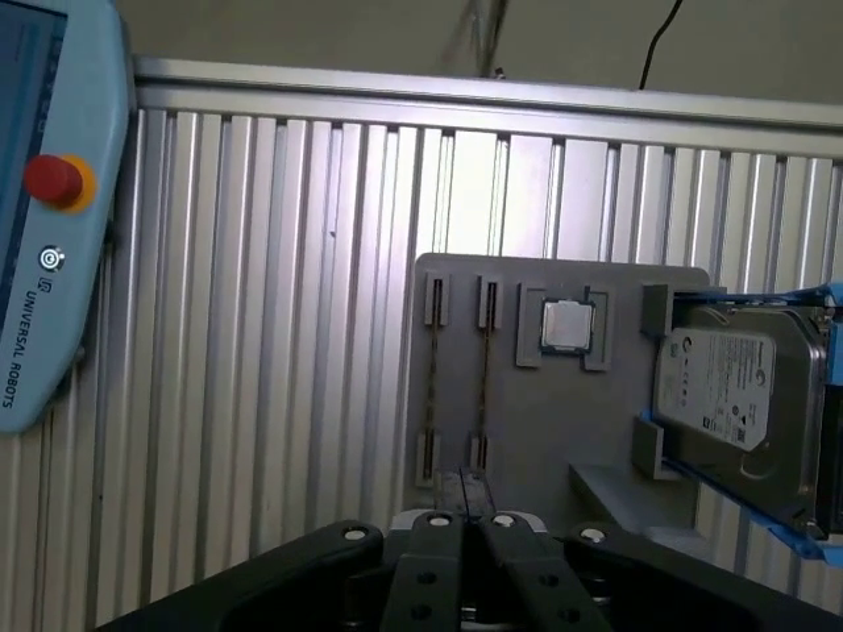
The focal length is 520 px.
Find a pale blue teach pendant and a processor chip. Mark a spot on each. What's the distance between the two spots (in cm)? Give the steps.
Pale blue teach pendant: pixel (46, 198), depth ≈ 31.3 cm
Processor chip: pixel (567, 325), depth ≈ 35.2 cm
Offset across the image ≈ 33.5 cm
Depth offset = 35.2 - 31.3 = 3.9 cm
Total distance = sqrt(offset across the image^2 + depth offset^2) = sqrt(33.5^2 + 3.9^2) = 33.7 cm
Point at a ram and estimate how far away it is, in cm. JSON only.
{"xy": [434, 382], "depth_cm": 36.5}
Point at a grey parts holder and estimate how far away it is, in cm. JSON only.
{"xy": [619, 436], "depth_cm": 36.6}
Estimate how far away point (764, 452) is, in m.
0.25
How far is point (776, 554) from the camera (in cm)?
37.4
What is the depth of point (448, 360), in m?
0.36
